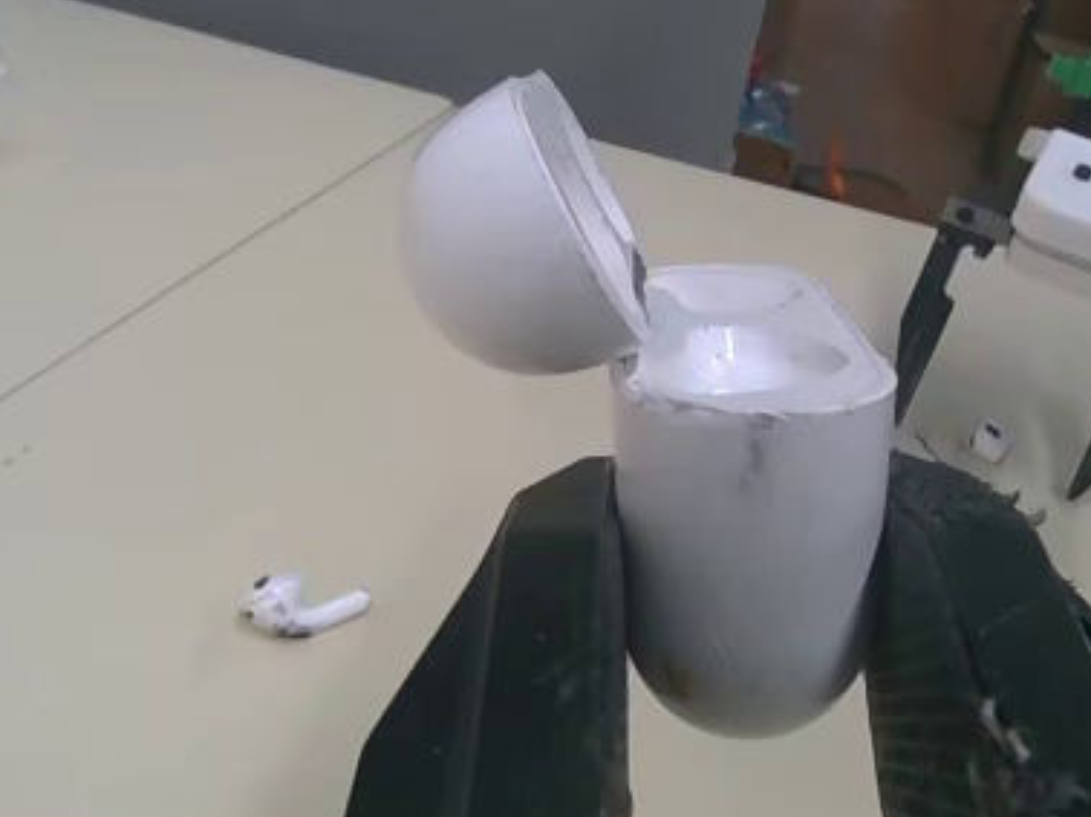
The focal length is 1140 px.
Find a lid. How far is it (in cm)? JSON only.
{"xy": [518, 226], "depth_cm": 7.5}
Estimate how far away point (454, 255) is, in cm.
7.7
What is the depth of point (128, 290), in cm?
40.1
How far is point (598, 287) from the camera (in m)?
0.076
